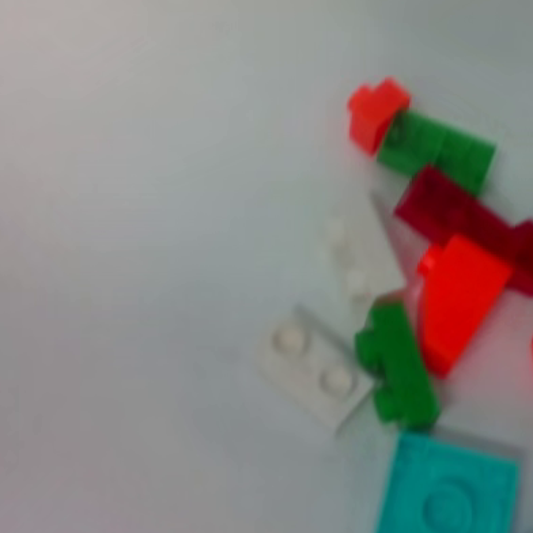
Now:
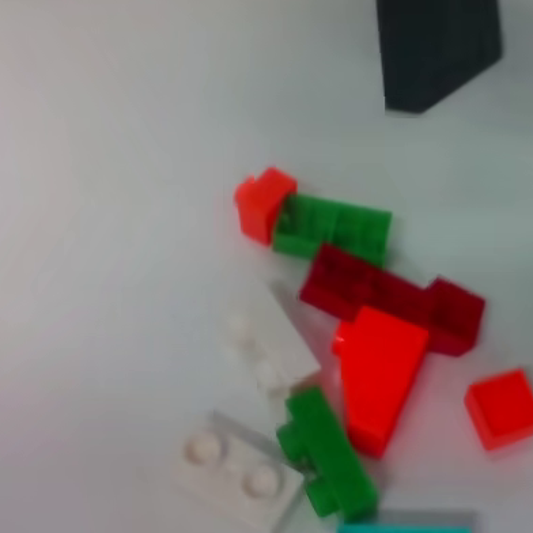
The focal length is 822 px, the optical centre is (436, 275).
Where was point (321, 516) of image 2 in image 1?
[383, 420]
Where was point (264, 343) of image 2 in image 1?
[357, 252]
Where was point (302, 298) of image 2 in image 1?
[398, 214]
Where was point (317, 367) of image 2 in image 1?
[402, 284]
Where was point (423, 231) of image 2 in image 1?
[522, 169]
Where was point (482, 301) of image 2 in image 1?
out of view
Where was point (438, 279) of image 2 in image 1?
[529, 220]
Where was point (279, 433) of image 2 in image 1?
[357, 337]
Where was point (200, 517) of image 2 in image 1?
[275, 399]
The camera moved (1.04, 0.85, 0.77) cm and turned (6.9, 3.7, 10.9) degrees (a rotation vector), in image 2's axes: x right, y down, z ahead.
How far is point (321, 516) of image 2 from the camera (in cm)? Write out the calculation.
Same point in image 1: (383, 420)
Lens distortion: small
Corrected for the turn = (383, 420) rotated by (-6.9, -3.7, -10.9) degrees = (366, 538)
Disparity in x = 366 - 321 = 45 px
Pixels from centre = 366 - 436 = -70 px
Depth = (focal length × move right - pixels from centre × move ahead) / disparity = (822 × 1.04 - (-70) × 0.77) / 45 = (854.88 - (-53.9)) / 45 = 908.78 / 45 = 20.2 cm
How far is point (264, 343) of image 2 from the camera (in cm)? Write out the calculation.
Same point in image 1: (357, 252)
Lens distortion: small
Corrected for the turn = (357, 252) rotated by (-6.9, -3.7, -10.9) degrees = (309, 372)
Disparity in x = 309 - 264 = 45 px
Pixels from centre = 309 - 436 = -127 px
Depth = (focal length × move right - pixels from centre × move ahead) / disparity = (822 × 1.04 - (-127) × 0.77) / 45 = (854.88 - (-97.79)) / 45 = 952.67 / 45 = 21.2 cm
